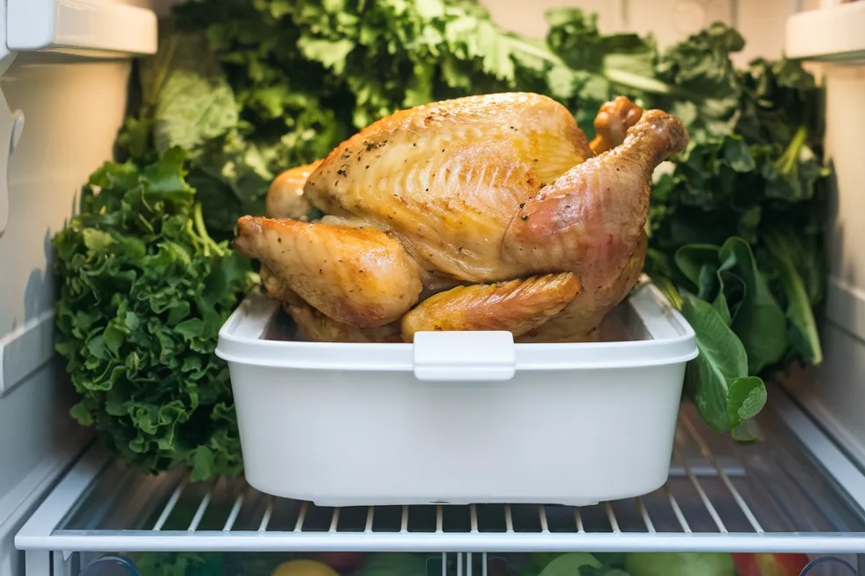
Estimate the camera's range to the point at (417, 152). Give it in inches. Round it. -> ~34 inches.
Need depth of the point at (297, 242) from the camera. Give it in inches. Round it. -> ~33 inches.
How far back from the lens is the wire shelf at (668, 518)? Give it in inches. Round it. -> ~36 inches.
What's the z-distance of the white plastic container from the camera? Give it in inches. Round it. -> ~32 inches.
Guess how far the point at (486, 177) is from the lens. Give it in inches. Round it. -> ~34 inches.
The point at (564, 295) — depth? Give it in inches. Round it. -> ~33 inches.
